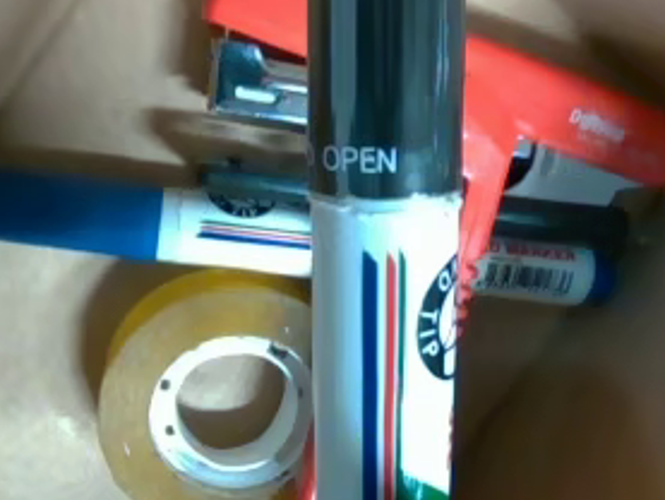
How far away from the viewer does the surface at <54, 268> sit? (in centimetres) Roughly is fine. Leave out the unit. 16
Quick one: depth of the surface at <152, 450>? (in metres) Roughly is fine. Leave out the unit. 0.16
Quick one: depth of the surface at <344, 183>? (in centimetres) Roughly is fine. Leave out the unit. 7
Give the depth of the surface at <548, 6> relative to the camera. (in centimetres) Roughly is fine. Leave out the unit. 17
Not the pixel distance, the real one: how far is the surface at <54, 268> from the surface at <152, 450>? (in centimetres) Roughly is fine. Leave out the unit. 4
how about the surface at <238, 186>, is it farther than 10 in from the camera No
